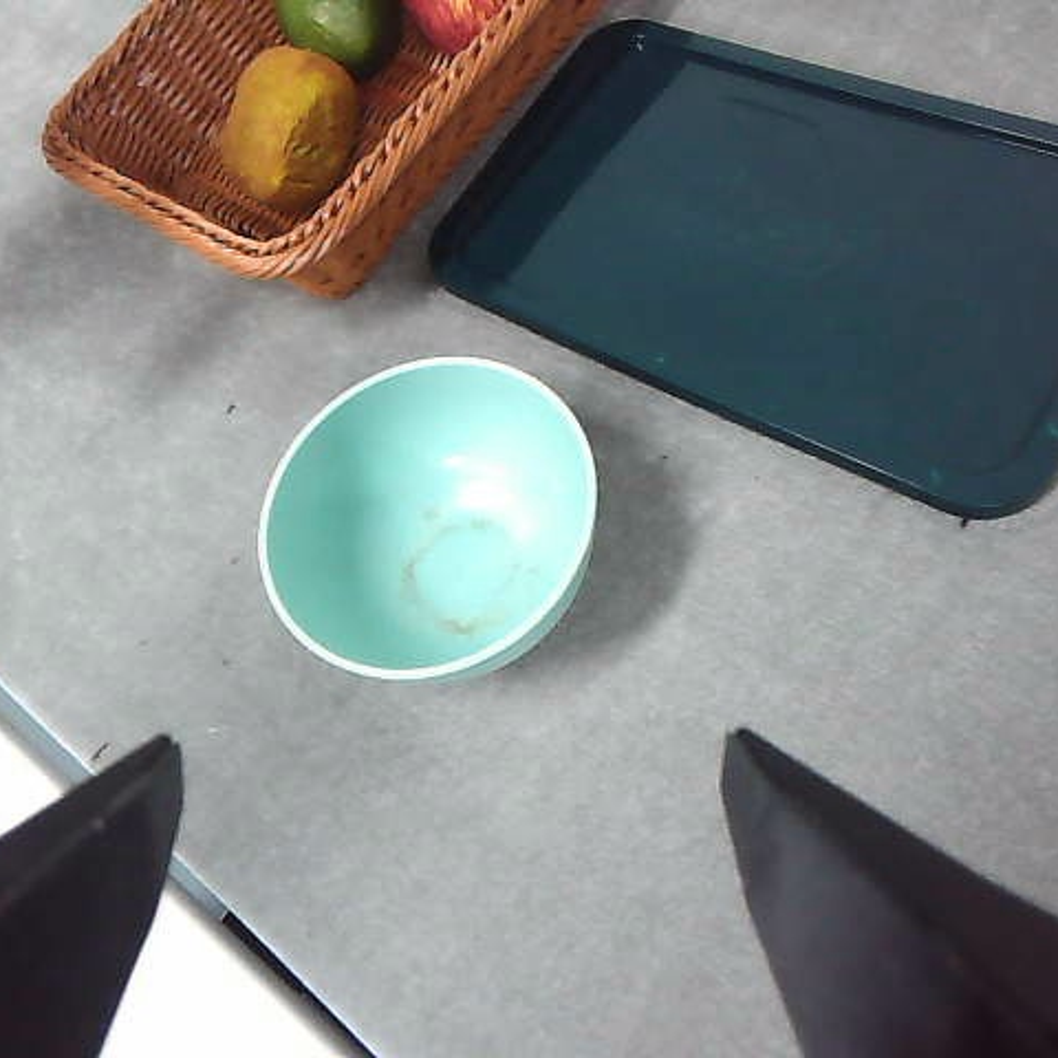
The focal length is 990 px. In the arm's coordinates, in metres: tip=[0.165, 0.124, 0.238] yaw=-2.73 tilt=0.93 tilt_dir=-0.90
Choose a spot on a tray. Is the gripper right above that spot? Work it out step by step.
Tray: pixel (787, 252)
Where the gripper would land: (680, 961)
Gap right in the image ≈ 0.072 m
Gap up in the image ≈ 0.255 m
Image right, in the arm's axes = (cos(yaw), sin(yaw)) = (cos(-2.73), sin(-2.73)) = (-0.916, -0.400)
Image up, in the arm's axes = (-sin(yaw), cos(yaw)) = (0.400, -0.916)
Move = gap right × image right + gap up × image up = 0.072 × (-0.916, -0.400) + 0.255 × (0.400, -0.916) = (0.036, -0.262) m
New position = tip + move = (0.165, 0.124) + (0.036, -0.262) = (0.201, -0.138) m
Distance to move = √(0.036² + (-0.262)²) = 0.264 m
Lined up (within 0.02 m)? 0.264 ≥ 0.02, so no
